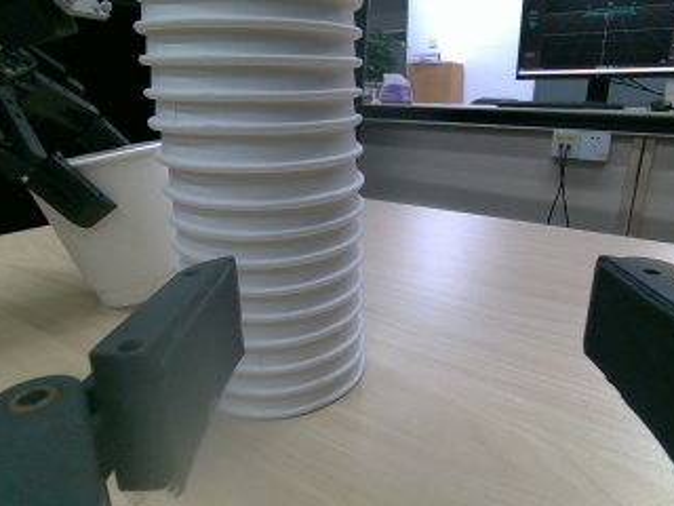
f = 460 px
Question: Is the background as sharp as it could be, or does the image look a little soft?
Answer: The image looks a little soft, and fine details in the background are not crisp.

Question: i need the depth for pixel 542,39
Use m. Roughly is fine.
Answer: 1.52 metres

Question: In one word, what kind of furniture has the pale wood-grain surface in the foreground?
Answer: Table

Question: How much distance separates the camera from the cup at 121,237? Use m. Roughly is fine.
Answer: 0.28 metres

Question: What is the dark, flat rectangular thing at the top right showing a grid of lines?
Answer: It is a computer monitor.

